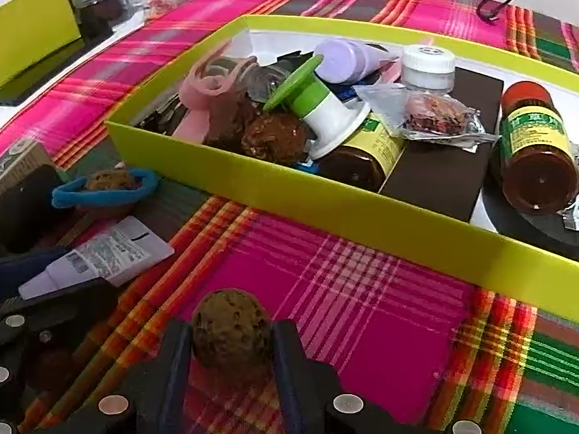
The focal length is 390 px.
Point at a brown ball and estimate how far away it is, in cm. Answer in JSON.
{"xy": [232, 329], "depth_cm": 11.4}
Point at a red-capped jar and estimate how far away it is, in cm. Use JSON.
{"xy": [541, 180], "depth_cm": 10.8}
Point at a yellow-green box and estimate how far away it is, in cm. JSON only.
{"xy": [14, 15], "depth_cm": 35.6}
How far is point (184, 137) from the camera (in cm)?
18.8
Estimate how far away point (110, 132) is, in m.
0.205
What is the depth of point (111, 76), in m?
0.327
